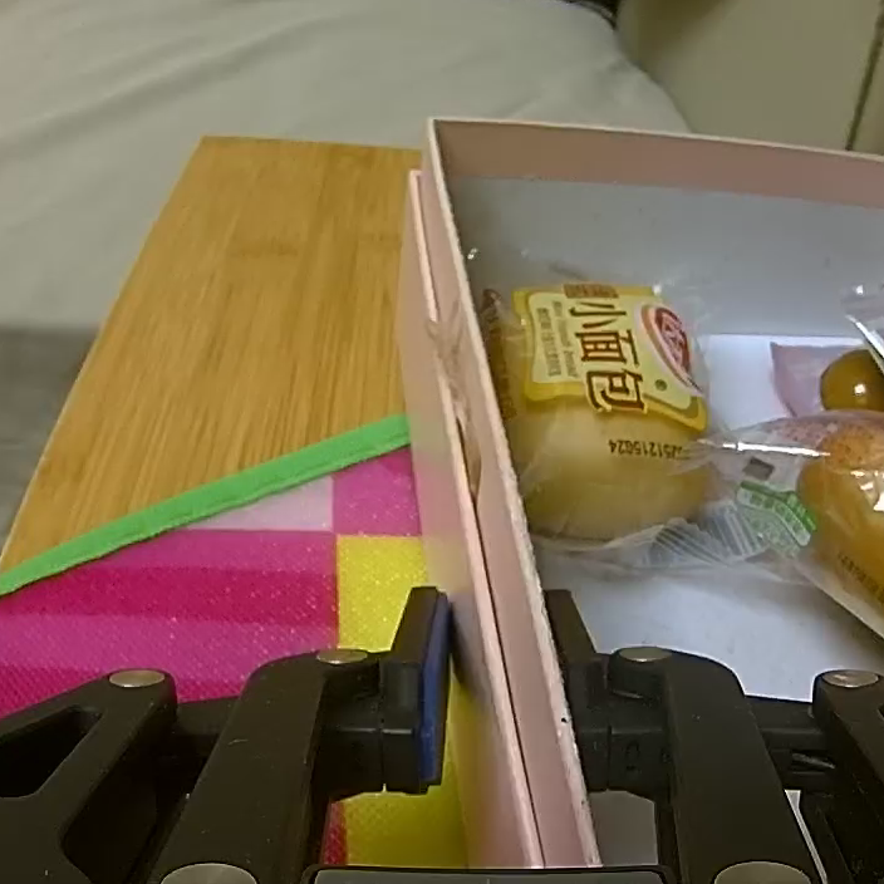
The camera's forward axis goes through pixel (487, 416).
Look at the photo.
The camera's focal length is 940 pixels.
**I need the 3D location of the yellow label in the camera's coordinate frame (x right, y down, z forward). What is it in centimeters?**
(2.8, -0.8, 20.6)

